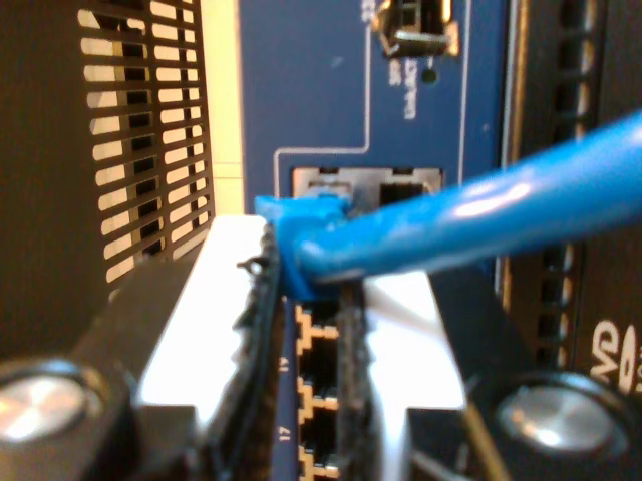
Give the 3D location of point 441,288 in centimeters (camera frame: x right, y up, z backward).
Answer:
(1.6, -0.7, -8.7)

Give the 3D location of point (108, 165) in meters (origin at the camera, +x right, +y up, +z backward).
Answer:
(-0.127, 0.042, -0.355)

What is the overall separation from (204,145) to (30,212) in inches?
9.11

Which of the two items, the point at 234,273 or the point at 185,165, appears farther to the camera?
the point at 185,165

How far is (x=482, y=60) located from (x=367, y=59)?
18 mm

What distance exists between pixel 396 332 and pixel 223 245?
35 mm

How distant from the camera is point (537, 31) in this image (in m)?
0.089

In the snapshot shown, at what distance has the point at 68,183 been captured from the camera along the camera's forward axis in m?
0.318

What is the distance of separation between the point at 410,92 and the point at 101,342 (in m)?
0.062

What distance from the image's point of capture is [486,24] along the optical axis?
98 millimetres

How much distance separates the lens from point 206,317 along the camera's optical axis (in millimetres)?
79

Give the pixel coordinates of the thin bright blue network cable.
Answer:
[482, 215]

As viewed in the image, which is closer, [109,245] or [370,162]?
[370,162]

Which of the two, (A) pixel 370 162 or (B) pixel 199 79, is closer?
(A) pixel 370 162

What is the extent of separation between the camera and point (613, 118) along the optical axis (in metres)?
0.090

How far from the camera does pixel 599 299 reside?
0.310 ft

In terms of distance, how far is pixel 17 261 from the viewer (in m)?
0.282

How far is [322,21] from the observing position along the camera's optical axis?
101mm
